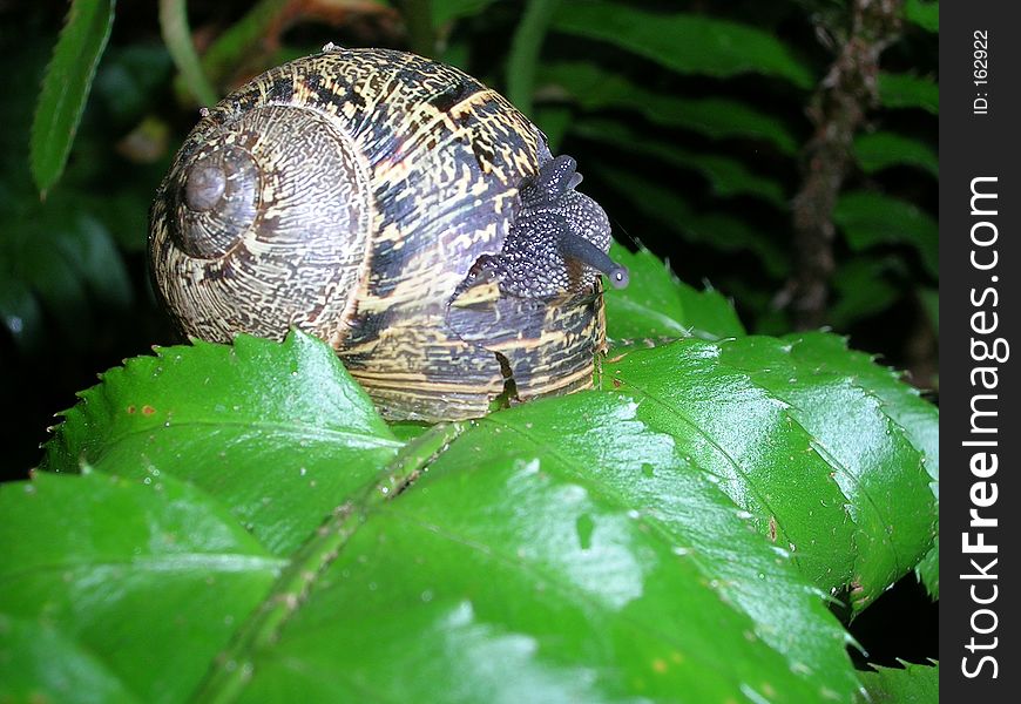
longest dimension the snail shell at (x=389, y=231)

0.032 metres

Give the depth of the green leaf at (x=236, y=431) relative to the camera.

0.092 metres

